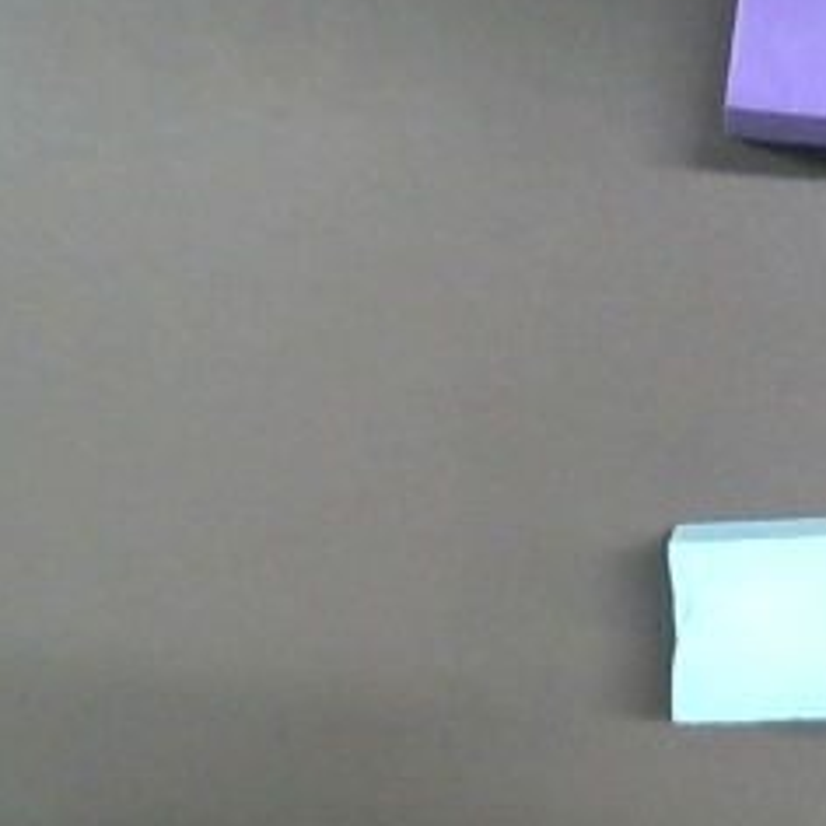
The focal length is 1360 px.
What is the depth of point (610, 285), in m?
0.504
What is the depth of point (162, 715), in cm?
55.0
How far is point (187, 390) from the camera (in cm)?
53.2
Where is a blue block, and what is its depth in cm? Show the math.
Location: (761, 656)
Endpoints: (757, 524), (761, 723)
Apparent size = √((761 - 757)² + (723 - 524)²) = 199 px
Physical size ≈ 7.0 cm
Distance = focal length · physical size / apparent size = 1360 · 7.0 / 199 = 47.8 cm
